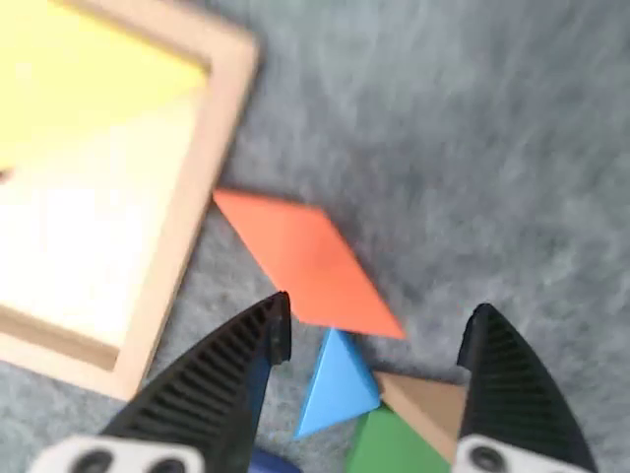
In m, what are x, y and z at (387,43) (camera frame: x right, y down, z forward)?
(0.023, -0.055, 0.133)

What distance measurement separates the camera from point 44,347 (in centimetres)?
15.5

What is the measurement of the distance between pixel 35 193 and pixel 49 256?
0.071ft

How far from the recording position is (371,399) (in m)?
0.16

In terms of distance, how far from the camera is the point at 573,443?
0.254ft

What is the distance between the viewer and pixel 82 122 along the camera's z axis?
138 mm

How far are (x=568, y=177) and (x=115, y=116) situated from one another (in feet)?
0.47

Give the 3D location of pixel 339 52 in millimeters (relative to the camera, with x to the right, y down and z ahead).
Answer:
(9, -53, 134)

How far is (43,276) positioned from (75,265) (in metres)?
0.01

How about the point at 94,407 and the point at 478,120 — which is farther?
the point at 94,407

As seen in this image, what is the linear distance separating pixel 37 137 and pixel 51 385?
0.09 m

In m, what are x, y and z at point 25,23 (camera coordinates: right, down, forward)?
(-0.082, -0.060, 0.129)

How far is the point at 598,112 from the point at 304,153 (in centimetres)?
9.1

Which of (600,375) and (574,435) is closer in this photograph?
(574,435)

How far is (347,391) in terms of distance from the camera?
0.16 meters

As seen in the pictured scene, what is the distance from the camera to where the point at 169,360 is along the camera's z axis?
165mm

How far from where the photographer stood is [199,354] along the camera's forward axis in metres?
0.10

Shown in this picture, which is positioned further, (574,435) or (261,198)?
(261,198)

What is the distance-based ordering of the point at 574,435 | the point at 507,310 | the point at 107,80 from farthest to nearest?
the point at 507,310 → the point at 107,80 → the point at 574,435

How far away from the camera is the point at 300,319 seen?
154mm

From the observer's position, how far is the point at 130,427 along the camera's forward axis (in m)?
0.08

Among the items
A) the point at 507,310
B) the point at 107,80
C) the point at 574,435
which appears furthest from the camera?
the point at 507,310

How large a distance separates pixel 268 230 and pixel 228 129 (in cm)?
3.4
